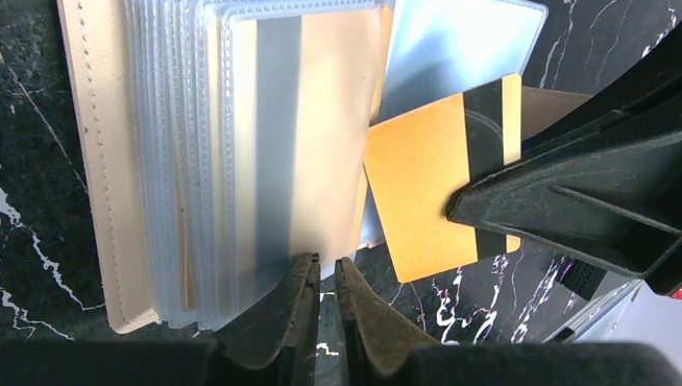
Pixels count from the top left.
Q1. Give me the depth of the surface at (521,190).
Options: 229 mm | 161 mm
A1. 161 mm

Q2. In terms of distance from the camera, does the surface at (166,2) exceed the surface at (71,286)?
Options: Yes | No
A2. No

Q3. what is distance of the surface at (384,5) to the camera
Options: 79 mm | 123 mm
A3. 123 mm

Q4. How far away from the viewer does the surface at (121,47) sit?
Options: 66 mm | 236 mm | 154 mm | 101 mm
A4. 101 mm

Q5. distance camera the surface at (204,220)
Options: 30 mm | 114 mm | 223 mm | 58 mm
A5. 114 mm

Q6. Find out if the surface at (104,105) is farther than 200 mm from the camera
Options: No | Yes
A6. No

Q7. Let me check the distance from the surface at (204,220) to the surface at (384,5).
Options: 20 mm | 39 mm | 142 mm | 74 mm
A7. 74 mm

